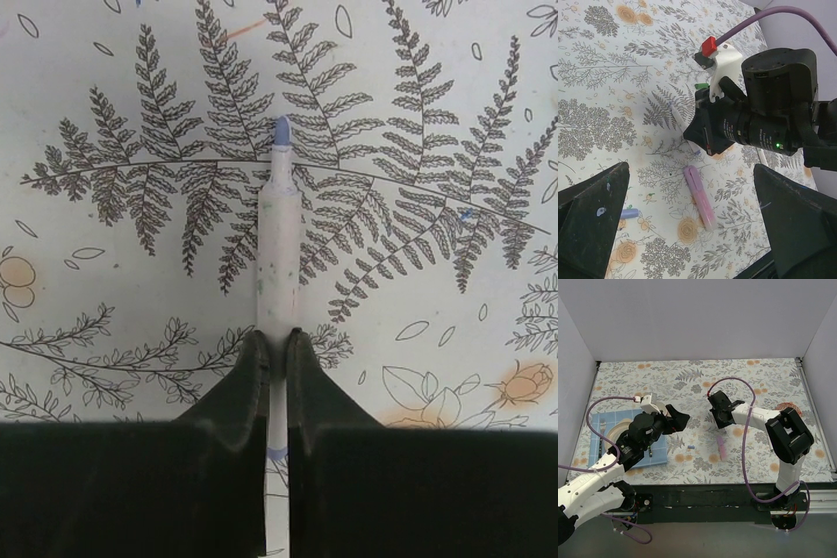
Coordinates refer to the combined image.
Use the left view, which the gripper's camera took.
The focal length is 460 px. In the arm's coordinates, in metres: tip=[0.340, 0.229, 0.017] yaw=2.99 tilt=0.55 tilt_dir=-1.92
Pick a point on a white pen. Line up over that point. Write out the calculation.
White pen: at (277, 273)
Spot straight below the gripper: (279, 336)
Offset right in the picture ≈ -0.002 m
Offset up in the picture ≈ 0.024 m
Picture right, in the arm's axes = (cos(yaw), sin(yaw)) = (cos(2.99), sin(2.99)) = (-0.989, 0.151)
Picture up, in the arm's axes = (-sin(yaw), cos(yaw)) = (-0.151, -0.989)
Move = offset right · picture right + offset up · picture up = -0.002 · (-0.989, 0.151) + 0.024 · (-0.151, -0.989) = (-0.002, -0.024) m
New position = tip + move = (0.340, 0.229) + (-0.002, -0.024) = (0.338, 0.205) m
Length of the move = √((-0.002)² + (-0.024)²) = 0.024 m
Lined up to begin with (within 0.02 m)? 0.024 ≥ 0.02, so no
